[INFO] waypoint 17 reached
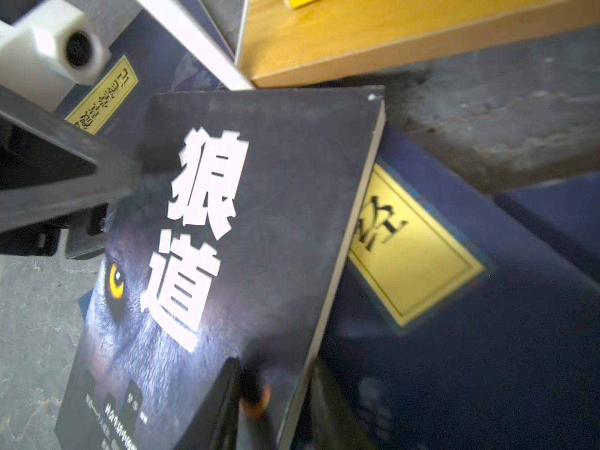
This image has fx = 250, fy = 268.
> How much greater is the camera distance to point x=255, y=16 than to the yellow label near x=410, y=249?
2.8cm
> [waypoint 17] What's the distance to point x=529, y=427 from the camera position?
7.0cm
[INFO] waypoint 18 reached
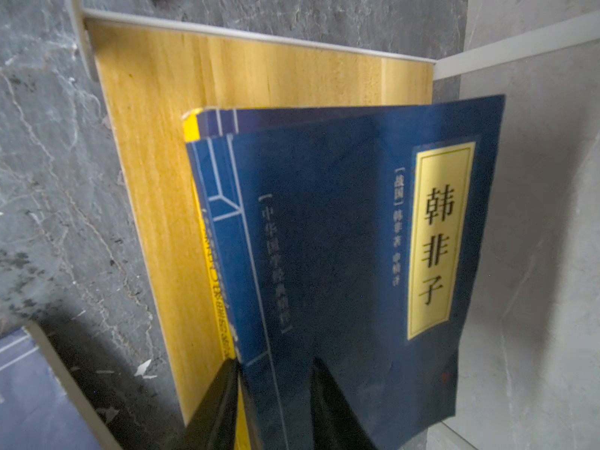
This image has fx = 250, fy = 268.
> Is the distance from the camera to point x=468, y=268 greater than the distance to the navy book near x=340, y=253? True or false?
True
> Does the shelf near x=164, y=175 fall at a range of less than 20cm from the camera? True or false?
True
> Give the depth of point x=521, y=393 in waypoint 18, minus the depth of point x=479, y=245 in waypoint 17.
24.0cm
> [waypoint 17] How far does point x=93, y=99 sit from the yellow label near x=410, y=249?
28.1cm
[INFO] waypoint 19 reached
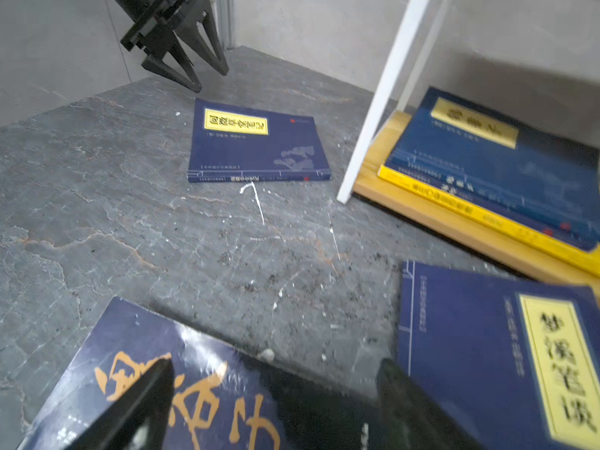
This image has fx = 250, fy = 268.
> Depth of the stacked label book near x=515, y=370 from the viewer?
19.1cm
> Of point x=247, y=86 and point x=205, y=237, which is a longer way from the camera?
Point x=247, y=86
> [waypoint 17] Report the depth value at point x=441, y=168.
8.9cm
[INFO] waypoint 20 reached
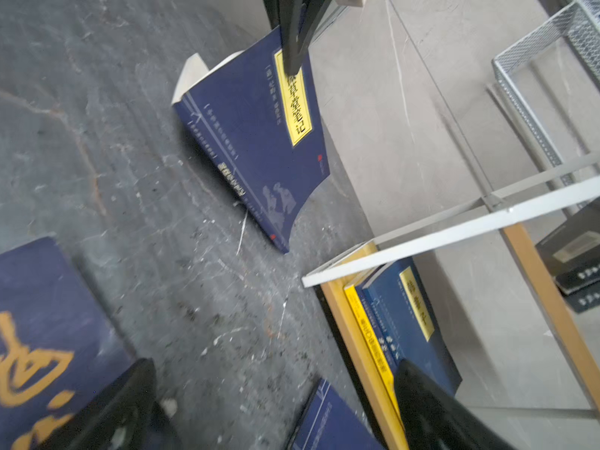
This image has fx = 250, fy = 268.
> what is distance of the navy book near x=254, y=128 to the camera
22.0cm
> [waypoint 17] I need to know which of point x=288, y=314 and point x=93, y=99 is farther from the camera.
Point x=93, y=99
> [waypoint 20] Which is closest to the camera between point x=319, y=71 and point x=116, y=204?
Point x=116, y=204
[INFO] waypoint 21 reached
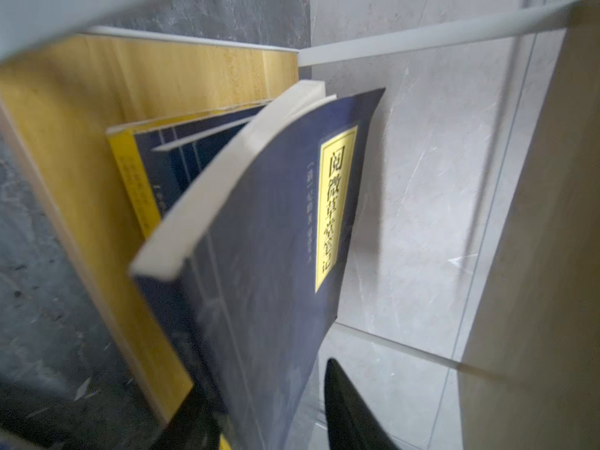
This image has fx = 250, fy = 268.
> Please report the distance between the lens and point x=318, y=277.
15.5cm
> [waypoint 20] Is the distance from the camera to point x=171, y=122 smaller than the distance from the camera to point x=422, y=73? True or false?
True
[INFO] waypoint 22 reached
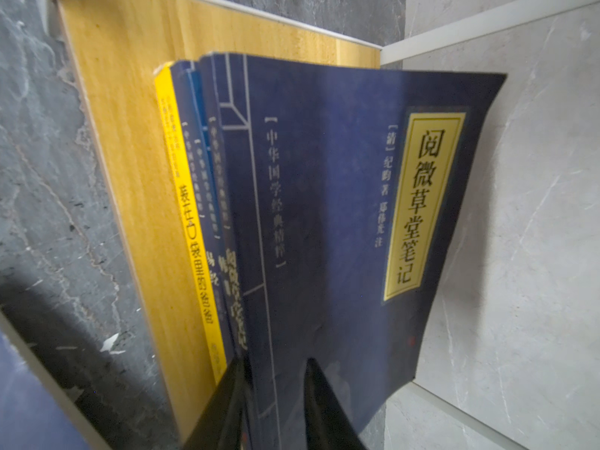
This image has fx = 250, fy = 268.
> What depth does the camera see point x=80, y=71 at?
7.4cm
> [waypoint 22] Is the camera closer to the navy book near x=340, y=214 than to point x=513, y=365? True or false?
True
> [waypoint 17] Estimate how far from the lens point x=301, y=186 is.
9.5cm
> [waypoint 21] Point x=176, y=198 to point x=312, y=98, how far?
7.2cm
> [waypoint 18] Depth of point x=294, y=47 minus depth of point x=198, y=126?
4.1cm
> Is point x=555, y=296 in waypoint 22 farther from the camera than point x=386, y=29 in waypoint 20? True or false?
False
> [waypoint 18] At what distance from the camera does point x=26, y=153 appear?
8.8cm
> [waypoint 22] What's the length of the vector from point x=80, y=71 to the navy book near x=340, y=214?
10.2cm
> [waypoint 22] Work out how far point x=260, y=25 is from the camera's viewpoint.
12.0cm
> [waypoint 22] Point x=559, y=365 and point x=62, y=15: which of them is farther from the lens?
Point x=559, y=365
